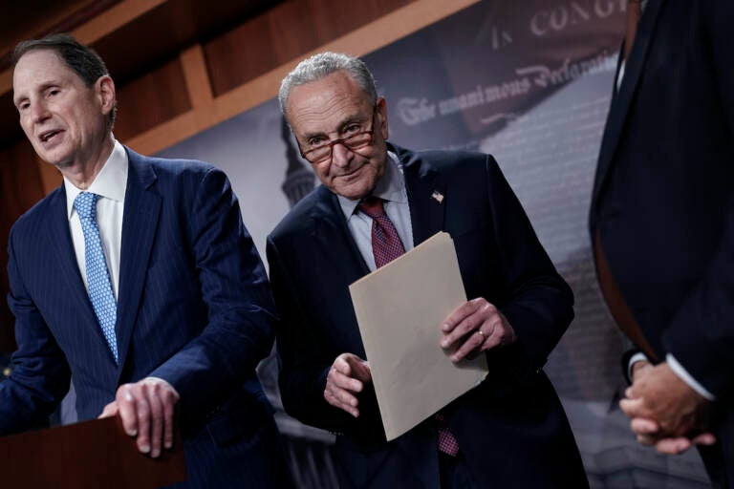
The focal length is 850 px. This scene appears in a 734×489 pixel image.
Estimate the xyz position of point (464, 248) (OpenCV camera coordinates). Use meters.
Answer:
(0.23, 0.01, 2.05)

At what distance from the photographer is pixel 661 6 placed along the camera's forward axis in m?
1.19

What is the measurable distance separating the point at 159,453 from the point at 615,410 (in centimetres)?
197

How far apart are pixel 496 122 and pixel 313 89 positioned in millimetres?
1291

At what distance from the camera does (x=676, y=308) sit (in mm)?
1224

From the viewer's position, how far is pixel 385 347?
1.64m

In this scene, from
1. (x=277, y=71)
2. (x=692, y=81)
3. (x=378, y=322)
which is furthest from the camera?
(x=277, y=71)

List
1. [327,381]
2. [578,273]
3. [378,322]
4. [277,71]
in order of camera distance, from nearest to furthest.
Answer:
[378,322] < [327,381] < [578,273] < [277,71]

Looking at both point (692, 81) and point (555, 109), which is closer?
point (692, 81)

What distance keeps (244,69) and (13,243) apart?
6.99ft

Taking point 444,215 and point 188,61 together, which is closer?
point 444,215

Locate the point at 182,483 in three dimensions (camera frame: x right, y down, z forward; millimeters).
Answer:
(-408, 528, 1875)

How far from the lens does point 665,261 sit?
1210 mm

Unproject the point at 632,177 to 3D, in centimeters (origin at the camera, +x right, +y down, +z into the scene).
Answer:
(39, -10, 124)

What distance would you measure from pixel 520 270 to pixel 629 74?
2.92 feet

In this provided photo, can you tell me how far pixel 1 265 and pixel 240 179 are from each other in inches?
75.7

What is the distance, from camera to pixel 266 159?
3854 millimetres

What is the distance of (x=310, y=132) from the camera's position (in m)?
2.11

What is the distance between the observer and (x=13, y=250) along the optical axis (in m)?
2.16

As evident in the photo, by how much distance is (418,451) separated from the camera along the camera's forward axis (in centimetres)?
194

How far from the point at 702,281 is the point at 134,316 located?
1.22 m

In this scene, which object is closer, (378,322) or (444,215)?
(378,322)

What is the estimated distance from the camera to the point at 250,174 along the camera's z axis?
12.8ft
